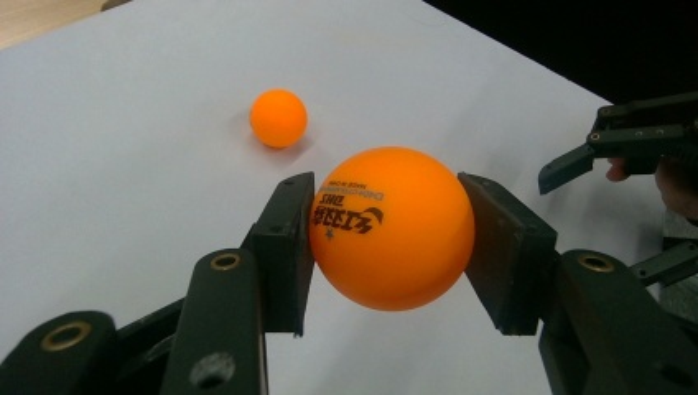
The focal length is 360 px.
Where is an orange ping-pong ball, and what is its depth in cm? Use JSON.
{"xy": [390, 226], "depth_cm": 8.1}
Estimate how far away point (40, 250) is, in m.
0.19
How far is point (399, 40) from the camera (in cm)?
37.3
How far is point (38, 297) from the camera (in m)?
0.18
